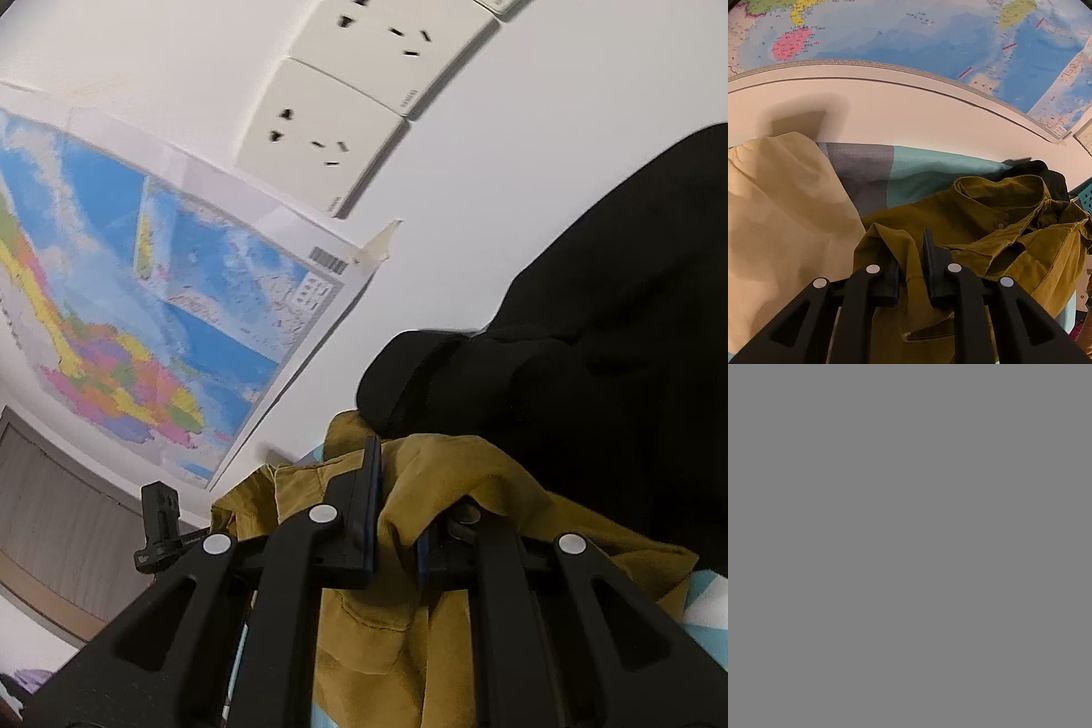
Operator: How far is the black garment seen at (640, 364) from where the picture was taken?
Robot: I'd estimate 116 mm.
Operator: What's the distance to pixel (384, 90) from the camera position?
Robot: It's 142 mm away.
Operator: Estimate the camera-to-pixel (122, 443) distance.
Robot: Approximately 761 mm.
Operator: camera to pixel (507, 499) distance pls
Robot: That's 76 mm.
